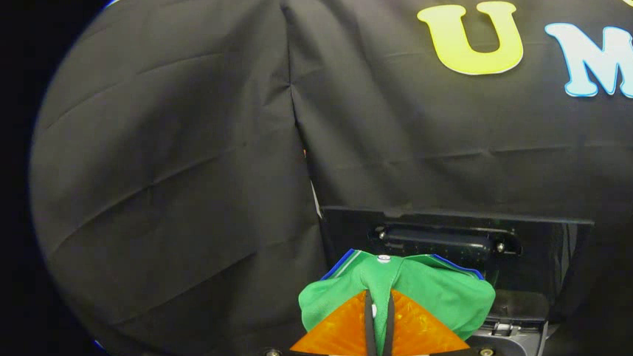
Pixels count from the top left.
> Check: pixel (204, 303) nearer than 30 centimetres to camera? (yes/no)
no
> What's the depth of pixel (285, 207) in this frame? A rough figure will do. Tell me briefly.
I'd say 76 centimetres.
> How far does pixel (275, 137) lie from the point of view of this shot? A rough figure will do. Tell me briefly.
Roughly 75 centimetres from the viewpoint.
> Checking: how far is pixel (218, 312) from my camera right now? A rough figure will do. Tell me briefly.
Depth: 63 centimetres.
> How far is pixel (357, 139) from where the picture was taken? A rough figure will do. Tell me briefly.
The depth is 75 centimetres.
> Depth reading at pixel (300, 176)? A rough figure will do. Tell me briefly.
Somewhere near 78 centimetres.
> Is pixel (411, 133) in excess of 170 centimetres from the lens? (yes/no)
no
